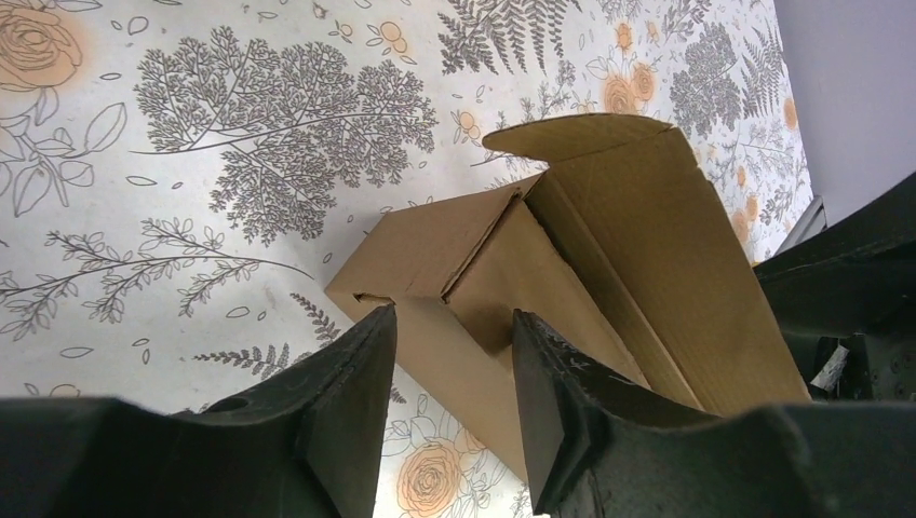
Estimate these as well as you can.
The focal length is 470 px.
Query: hey which is nearer the gripper tips, the floral cloth located at [220, 132] or the box located at [596, 245]?
Result: box
